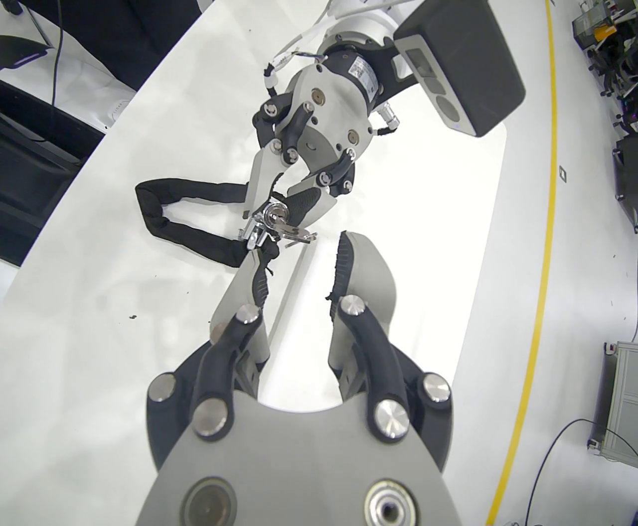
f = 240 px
Measured from the camera, is pixel (238, 49) farther than pixel (395, 61)? Return a boolean.
true
How far is pixel (390, 205) from me, looking through this camera? Measure in cm. Digits only.
37.3
Hey, which is nearer the camera, pixel (350, 325) or pixel (554, 211)?
pixel (350, 325)
From this vantage point, how far off is pixel (426, 249)? Measure in cm. Digits only.
38.5
Kindly provide the distance between pixel (554, 211) and pixel (390, 205). Measure in cm. Digits only.
213.4
Let me know whether pixel (539, 469) is farther from the camera than 300 cm. Return a boolean.
false
What is the direct line distance between pixel (539, 469) and pixel (350, 325)? Measure in cm. Digits only.
242.9
Quick check: how far is pixel (395, 61) from pixel (426, 249)? Measure in cm. Digits only.
28.4
